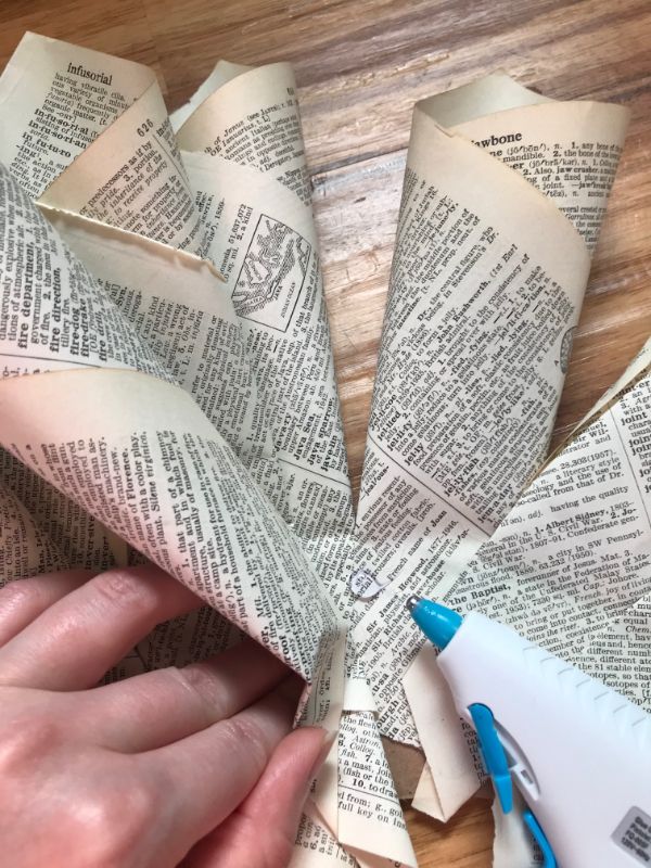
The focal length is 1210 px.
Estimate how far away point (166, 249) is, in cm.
30.9
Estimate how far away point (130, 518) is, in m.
0.281
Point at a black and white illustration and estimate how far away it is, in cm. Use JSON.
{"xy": [271, 273], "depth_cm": 32.5}
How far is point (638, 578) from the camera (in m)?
0.309
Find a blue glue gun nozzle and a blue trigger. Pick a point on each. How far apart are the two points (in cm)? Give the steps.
Blue glue gun nozzle: at (434, 620), depth ≈ 30.4 cm
Blue trigger: at (493, 754), depth ≈ 30.0 cm
Difference in the image plane ≈ 3.5 cm
Depth difference = 30.4 − 30.0 = 0.4 cm
Total distance = √(difference in the image plane² + depth difference²) = √(3.5² + 0.4²) = 3.5 cm
